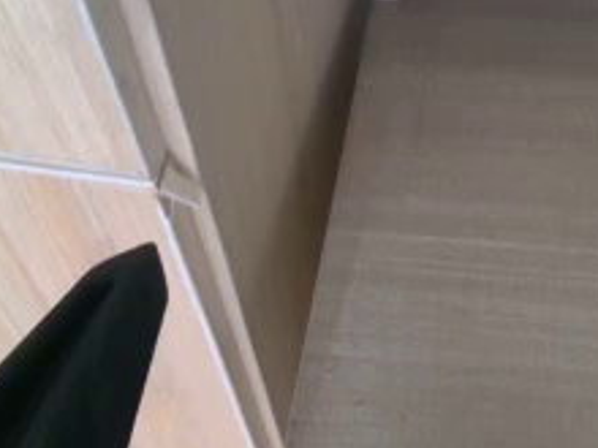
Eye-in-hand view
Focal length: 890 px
<question>Estimate the camera's range to pixel (50, 221).</question>
<answer>about 39.9 centimetres</answer>
<question>How far off is pixel (438, 134) from whoever took this picture?</question>
<answer>about 50.8 centimetres</answer>
<question>Guess how far pixel (180, 137) is from the lens.</question>
<answer>about 35.9 centimetres</answer>
